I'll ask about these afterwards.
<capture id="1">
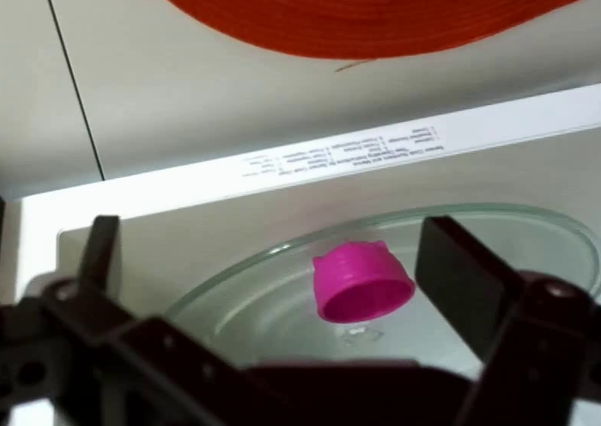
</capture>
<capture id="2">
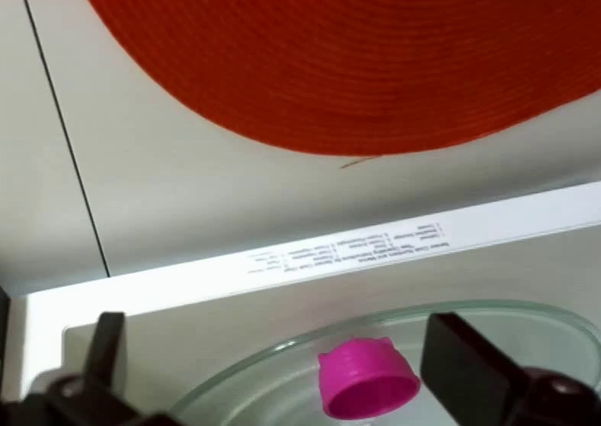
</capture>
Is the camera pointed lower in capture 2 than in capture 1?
no
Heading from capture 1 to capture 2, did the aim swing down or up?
up
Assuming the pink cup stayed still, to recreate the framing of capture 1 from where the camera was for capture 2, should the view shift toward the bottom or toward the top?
toward the bottom
